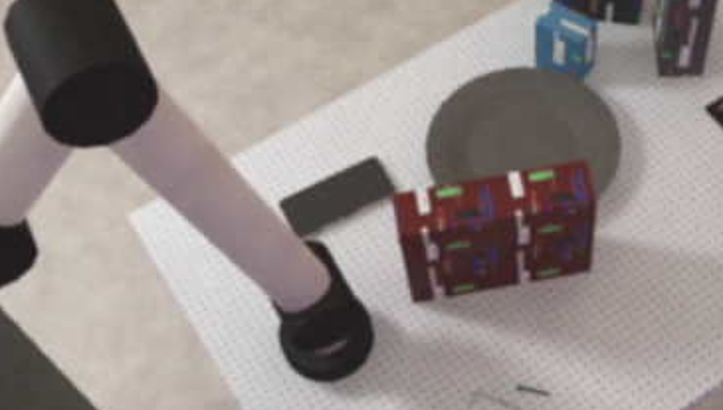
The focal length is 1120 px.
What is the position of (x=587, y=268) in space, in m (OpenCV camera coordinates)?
(0.278, 0.078, 1.362)

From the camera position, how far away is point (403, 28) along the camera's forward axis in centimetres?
244.0

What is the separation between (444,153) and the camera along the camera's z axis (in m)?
1.477

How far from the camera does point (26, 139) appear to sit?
34.47 inches

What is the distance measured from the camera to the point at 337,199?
146.9 cm

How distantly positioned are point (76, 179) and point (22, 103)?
4.997 feet

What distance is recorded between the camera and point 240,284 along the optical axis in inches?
56.36

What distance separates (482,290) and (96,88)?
68.0cm

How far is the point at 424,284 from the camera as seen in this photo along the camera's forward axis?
4.406 feet

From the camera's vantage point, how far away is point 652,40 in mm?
1545

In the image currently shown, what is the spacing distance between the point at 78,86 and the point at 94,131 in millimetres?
51

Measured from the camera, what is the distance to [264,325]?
1396 mm

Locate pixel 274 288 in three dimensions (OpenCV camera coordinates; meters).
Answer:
(-0.089, 0.086, 1.163)

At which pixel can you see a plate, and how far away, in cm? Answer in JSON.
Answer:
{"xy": [521, 127], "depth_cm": 149.3}
